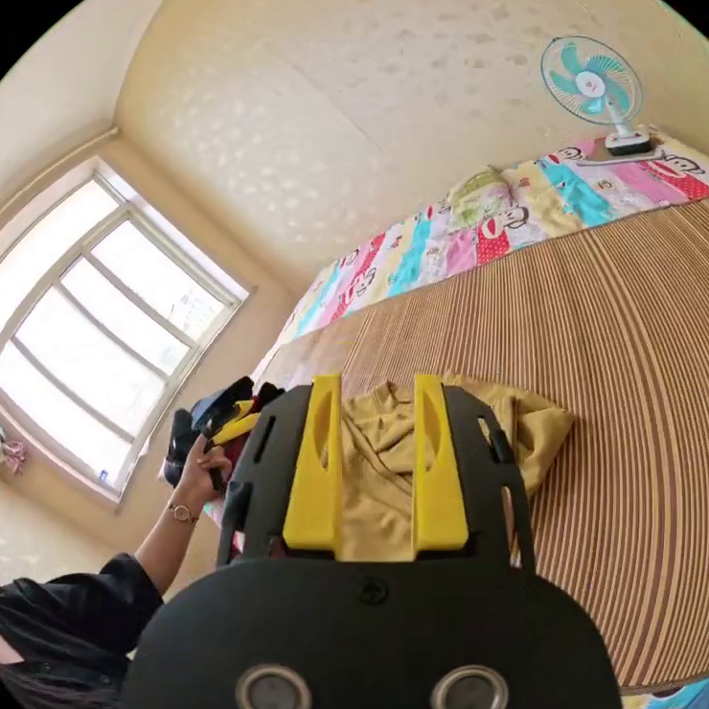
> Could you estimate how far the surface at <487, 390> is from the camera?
Maybe 44.7 cm.
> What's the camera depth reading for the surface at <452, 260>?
The surface at <452, 260> sits about 86.6 cm away.
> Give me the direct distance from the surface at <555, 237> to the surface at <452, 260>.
Roughly 35.5 cm in a straight line.
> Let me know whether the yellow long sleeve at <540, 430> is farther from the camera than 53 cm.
No
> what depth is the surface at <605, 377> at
Somewhere near 30.1 cm.
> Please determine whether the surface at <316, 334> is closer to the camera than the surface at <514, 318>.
No
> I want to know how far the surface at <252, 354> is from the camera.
202.8 cm, roughly.
